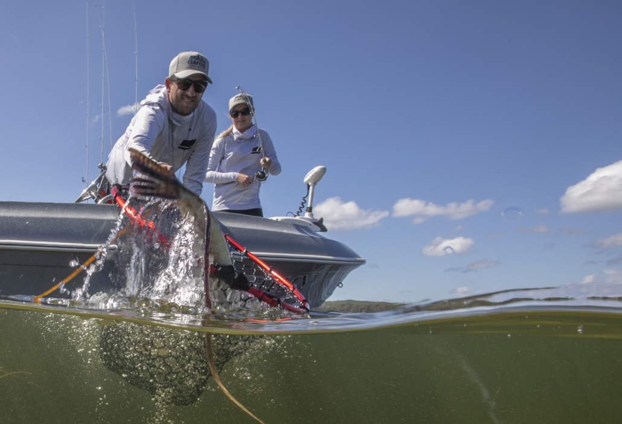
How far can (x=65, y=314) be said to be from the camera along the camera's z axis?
3.46 meters

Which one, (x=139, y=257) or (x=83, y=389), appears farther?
(x=139, y=257)

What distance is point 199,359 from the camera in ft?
9.51

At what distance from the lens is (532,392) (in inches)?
118

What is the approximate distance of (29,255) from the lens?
391 centimetres

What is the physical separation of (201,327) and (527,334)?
87.0 inches

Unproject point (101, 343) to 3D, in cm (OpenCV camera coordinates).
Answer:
(-133, 83, 309)

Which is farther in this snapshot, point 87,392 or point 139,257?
point 139,257

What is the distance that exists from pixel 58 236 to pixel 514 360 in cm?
354

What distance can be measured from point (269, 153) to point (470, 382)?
3133 mm

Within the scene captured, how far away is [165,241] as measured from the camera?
341 centimetres

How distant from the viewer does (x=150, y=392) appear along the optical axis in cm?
291

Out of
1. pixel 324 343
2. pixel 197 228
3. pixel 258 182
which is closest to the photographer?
pixel 197 228

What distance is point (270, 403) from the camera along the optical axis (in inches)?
120

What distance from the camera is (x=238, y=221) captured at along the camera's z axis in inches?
182

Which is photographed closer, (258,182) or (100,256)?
(100,256)

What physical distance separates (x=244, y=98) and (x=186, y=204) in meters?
2.68

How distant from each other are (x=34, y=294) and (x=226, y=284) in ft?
5.78

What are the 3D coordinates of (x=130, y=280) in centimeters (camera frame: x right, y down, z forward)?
(-142, 54, 383)

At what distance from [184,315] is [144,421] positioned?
685 millimetres

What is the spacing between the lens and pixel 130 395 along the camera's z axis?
2990mm

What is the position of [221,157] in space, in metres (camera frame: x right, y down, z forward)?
(-0.96, -0.59, 5.26)

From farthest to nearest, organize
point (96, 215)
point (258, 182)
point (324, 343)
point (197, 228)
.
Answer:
point (258, 182)
point (96, 215)
point (324, 343)
point (197, 228)
